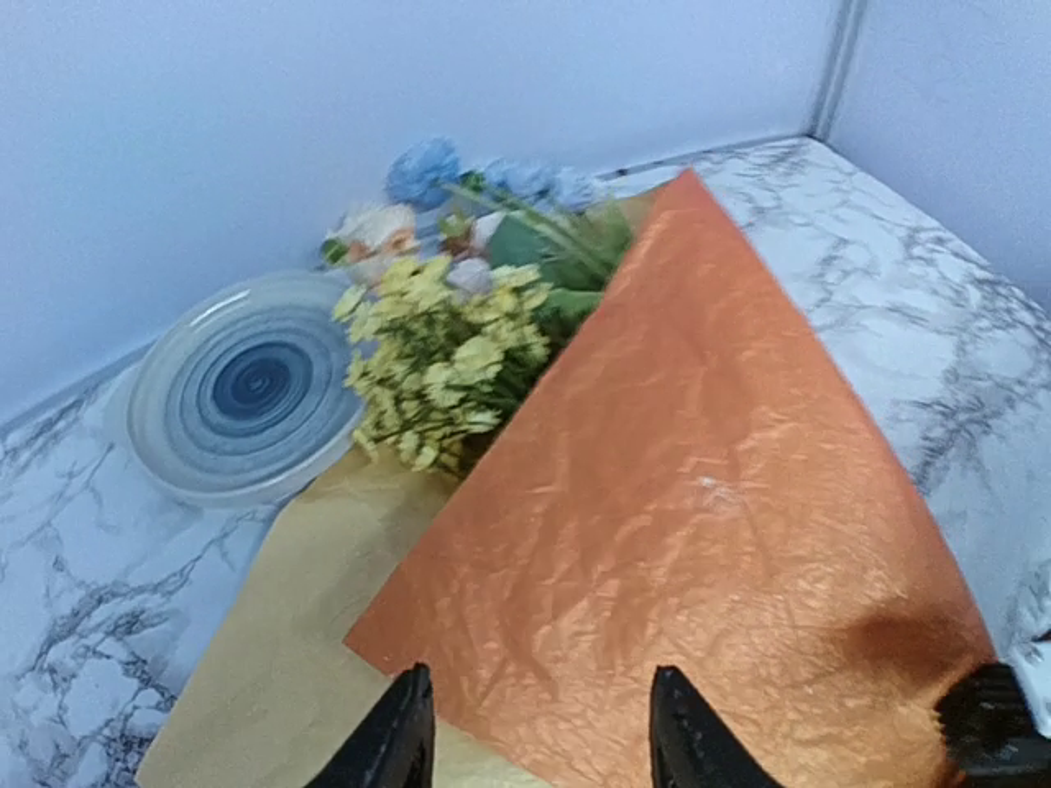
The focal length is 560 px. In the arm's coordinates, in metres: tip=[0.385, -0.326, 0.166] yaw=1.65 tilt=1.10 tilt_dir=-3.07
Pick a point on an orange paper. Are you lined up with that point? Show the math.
Orange paper: pixel (695, 504)
Where the gripper would land if lowered vertically: (535, 740)
Offset right in the picture ≈ 0.072 m
Offset up in the picture ≈ 0.098 m
Picture right, in the arm's axes = (cos(yaw), sin(yaw)) = (cos(1.65), sin(1.65)) = (-0.079, 0.997)
Picture up, in the arm's axes = (-sin(yaw), cos(yaw)) = (-0.997, -0.079)
Move = offset right · picture right + offset up · picture up = 0.072 · (-0.079, 0.997) + 0.098 · (-0.997, -0.079) = (-0.103, 0.064) m
New position = tip + move = (0.385, -0.326) + (-0.103, 0.064) = (0.282, -0.262) m
Distance to move = √((-0.103)² + 0.064²) = 0.121 m
Lined up (within 0.02 m)? 0.121 ≥ 0.02, so no
